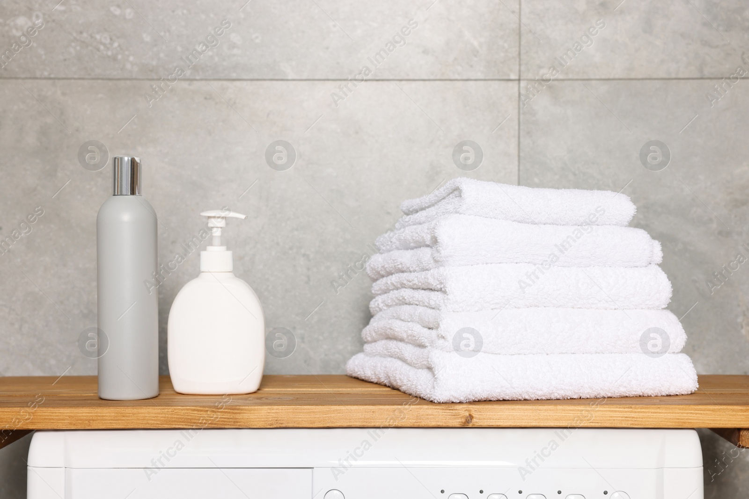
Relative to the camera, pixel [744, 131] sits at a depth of 95cm.
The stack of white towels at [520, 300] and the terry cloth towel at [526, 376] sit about 7cm from each other.
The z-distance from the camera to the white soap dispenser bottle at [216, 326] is 74cm.
